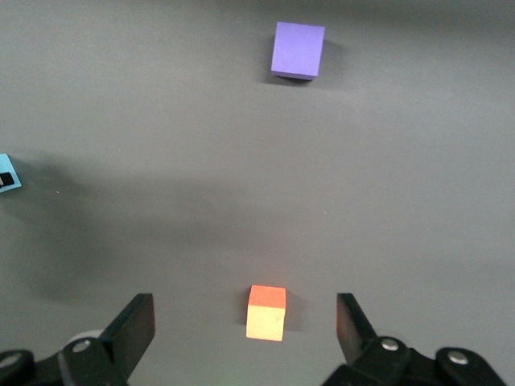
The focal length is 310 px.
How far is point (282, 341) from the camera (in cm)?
58.5
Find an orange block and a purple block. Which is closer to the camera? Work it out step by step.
Orange block: pixel (266, 312), depth: about 50.1 cm
Purple block: pixel (297, 50), depth: about 40.0 cm
Compare the depths: 40.0 < 50.1
Answer: purple block
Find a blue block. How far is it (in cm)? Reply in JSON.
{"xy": [7, 168], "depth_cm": 52.9}
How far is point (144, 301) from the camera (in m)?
0.143
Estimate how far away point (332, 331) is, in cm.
57.1
